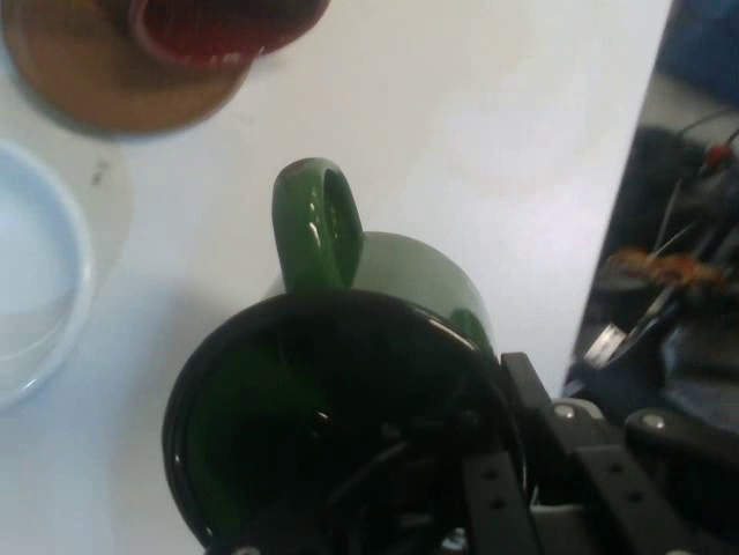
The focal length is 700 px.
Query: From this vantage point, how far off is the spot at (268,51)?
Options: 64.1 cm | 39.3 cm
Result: 39.3 cm
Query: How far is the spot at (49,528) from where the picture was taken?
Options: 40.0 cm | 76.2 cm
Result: 40.0 cm
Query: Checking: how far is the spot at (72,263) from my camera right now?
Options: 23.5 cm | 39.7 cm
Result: 39.7 cm
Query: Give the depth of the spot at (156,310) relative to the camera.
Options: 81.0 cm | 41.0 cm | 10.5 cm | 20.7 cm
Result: 41.0 cm
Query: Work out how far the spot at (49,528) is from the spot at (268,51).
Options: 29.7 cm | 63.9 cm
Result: 29.7 cm
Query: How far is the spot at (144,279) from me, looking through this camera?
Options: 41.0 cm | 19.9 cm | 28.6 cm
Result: 41.0 cm
